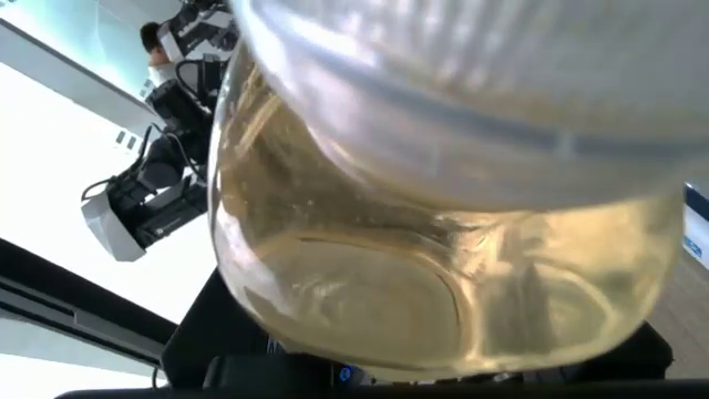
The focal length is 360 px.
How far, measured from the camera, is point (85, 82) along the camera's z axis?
2881 millimetres

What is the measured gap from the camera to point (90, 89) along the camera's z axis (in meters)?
2.89

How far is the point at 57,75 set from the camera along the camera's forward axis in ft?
8.98

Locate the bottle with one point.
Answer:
(444, 222)

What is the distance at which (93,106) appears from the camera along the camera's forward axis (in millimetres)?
2894
